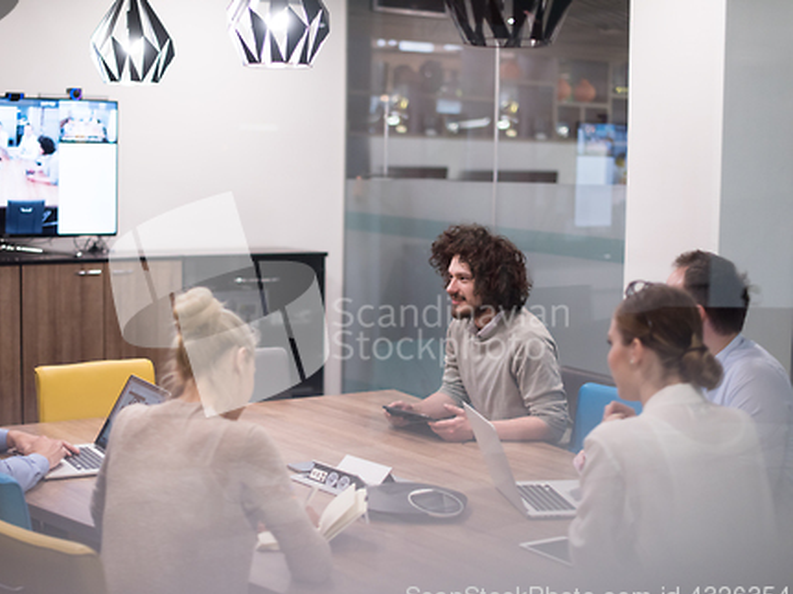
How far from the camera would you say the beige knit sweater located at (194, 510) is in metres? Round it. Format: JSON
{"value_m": 2.4}
